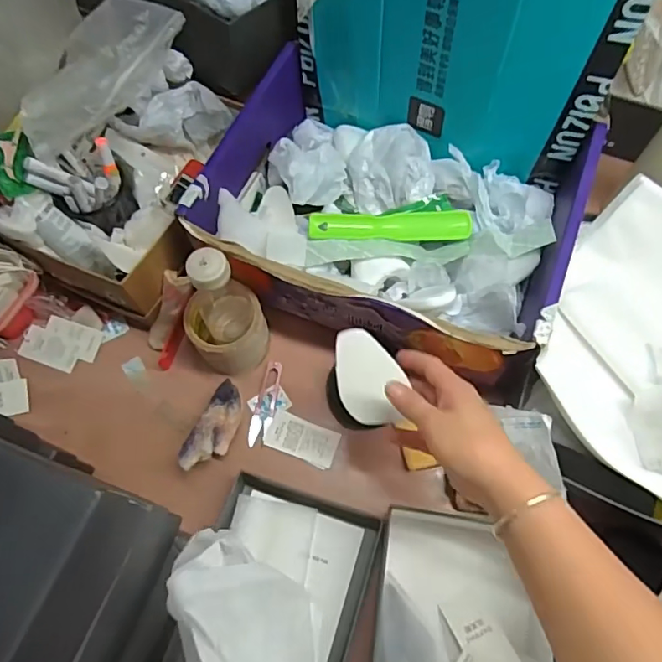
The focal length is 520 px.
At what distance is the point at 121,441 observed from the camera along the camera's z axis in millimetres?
630

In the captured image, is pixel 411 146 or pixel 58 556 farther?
pixel 411 146

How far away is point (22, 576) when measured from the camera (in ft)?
0.993

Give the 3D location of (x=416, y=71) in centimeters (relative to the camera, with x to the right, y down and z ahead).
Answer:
(9.8, -29.9, 60.4)

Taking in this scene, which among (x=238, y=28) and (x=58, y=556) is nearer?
(x=58, y=556)

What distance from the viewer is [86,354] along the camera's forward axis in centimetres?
66.7

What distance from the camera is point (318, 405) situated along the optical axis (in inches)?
24.42

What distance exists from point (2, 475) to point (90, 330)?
1.225 feet

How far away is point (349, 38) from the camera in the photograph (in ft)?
2.010

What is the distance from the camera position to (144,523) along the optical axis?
405 millimetres

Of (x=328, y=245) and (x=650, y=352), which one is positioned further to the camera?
(x=328, y=245)

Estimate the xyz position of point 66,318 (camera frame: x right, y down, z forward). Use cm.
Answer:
(-34.6, -1.7, 68.5)

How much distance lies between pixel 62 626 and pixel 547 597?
30.8cm

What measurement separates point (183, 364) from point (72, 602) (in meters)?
0.341

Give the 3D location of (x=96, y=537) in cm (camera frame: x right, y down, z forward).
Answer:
(-15.1, 13.3, 33.7)

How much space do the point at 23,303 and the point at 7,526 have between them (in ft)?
1.400

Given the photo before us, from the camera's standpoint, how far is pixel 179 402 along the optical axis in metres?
0.643

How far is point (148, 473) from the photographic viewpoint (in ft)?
1.997

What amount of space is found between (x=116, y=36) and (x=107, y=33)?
1.2cm

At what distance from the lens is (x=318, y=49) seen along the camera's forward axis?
65.1 centimetres

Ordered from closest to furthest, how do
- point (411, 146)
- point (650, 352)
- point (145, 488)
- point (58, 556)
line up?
point (58, 556) → point (650, 352) → point (145, 488) → point (411, 146)

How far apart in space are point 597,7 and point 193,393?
0.574 meters

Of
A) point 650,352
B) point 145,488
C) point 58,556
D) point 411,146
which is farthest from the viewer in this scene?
point 411,146
